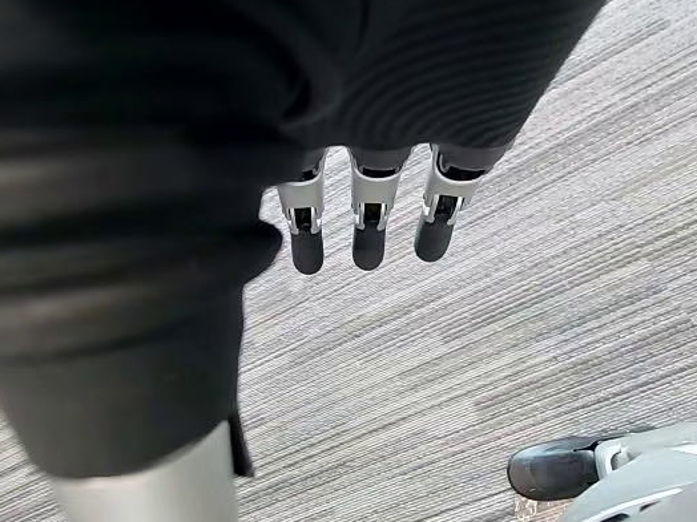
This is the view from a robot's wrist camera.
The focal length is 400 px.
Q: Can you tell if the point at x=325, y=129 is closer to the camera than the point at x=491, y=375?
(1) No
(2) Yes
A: 2
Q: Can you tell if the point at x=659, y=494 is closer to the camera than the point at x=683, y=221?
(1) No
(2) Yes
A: 2
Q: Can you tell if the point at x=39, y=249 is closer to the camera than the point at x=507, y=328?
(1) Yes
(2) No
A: 1
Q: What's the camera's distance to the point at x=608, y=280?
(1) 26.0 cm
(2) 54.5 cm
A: 2
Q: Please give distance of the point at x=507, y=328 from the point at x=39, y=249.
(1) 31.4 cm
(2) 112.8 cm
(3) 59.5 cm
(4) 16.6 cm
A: 3
